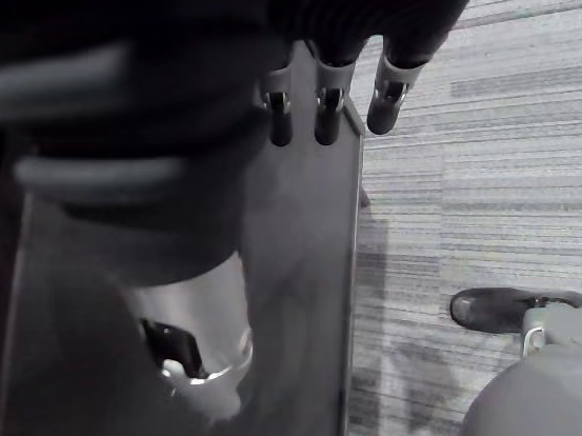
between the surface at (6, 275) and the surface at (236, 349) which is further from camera the surface at (236, 349)
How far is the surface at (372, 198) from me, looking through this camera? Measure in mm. I'd say 636 mm.
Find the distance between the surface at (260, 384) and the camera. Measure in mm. Maybe 179 mm.
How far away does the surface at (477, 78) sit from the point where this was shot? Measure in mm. The surface at (477, 78) sits about 598 mm away.
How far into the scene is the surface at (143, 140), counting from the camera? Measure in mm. Approximately 54 mm.
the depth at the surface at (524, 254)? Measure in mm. Estimated at 516 mm.
